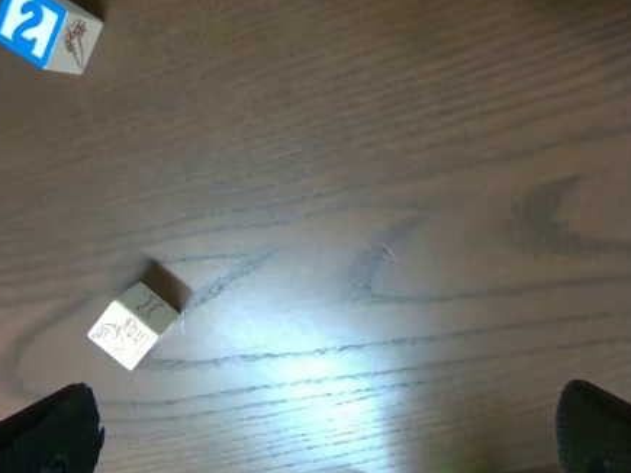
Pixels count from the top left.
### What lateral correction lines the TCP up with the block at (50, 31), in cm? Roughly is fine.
Left by 12 cm.

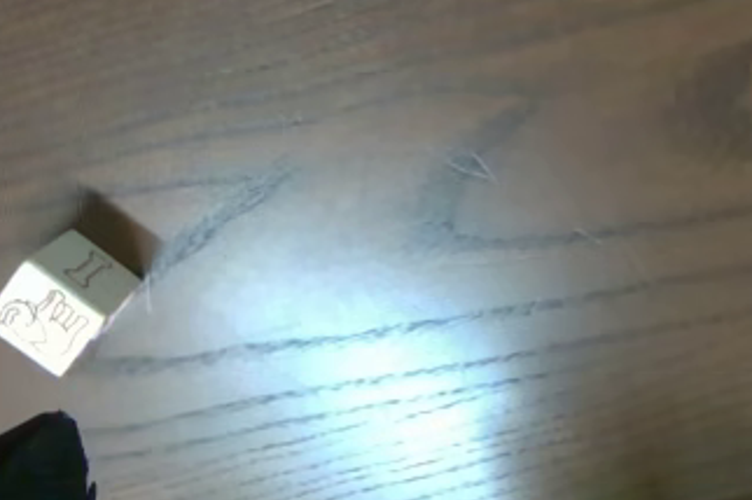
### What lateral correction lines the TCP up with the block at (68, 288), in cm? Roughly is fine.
Left by 12 cm.

